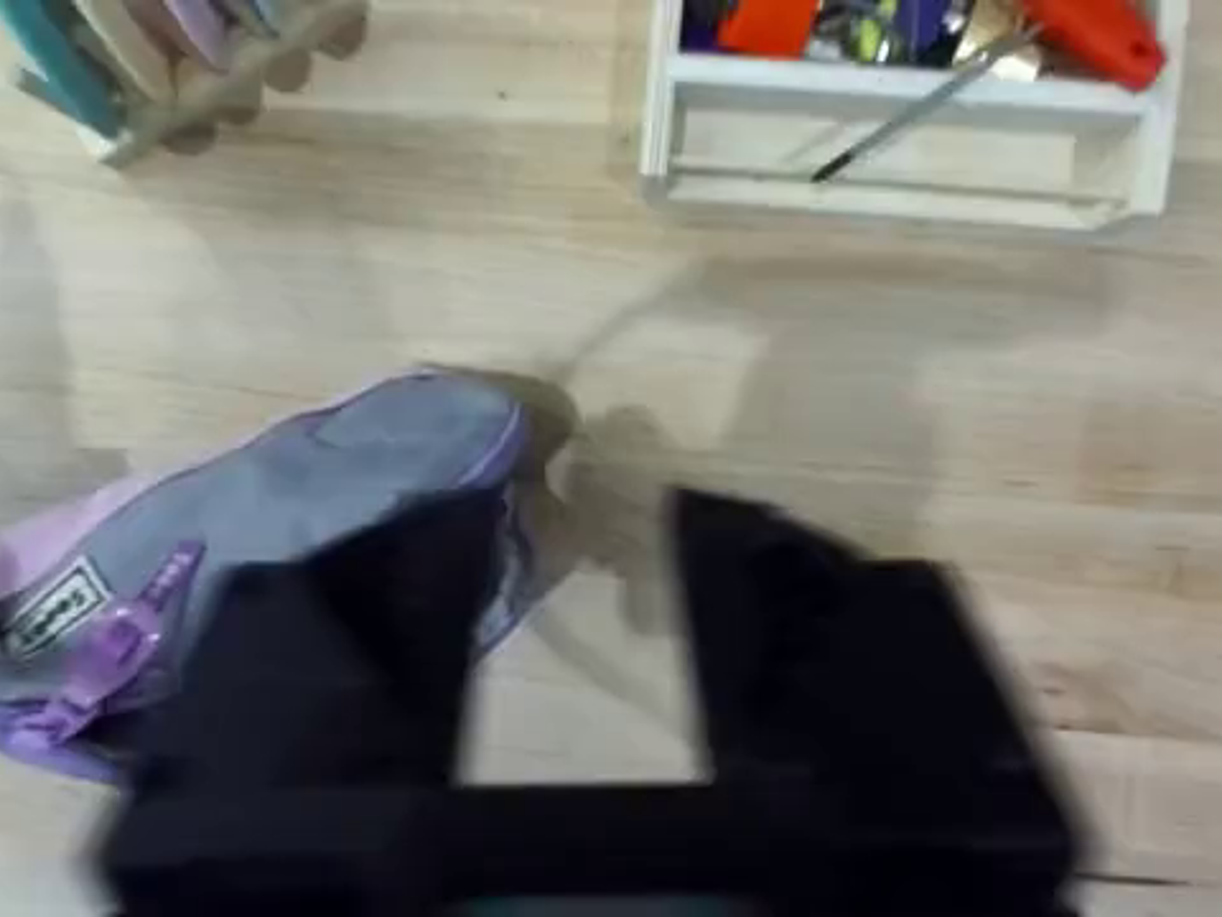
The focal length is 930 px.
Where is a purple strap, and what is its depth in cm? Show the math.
Position in the image: (120, 640)
Edges: (33, 750), (198, 544)
Size in pixels = √((198 − 33)² + (750 − 544)²) = 264 px
Physical size ≈ 7.5 cm
Depth = focal length × physical size / size in pixels = 930 × 7.5 / 264 = 26.4 cm
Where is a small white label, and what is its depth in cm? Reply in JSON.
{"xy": [75, 597], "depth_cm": 29.9}
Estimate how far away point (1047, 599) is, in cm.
37.1
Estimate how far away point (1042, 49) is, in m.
0.336
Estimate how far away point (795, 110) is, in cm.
35.1
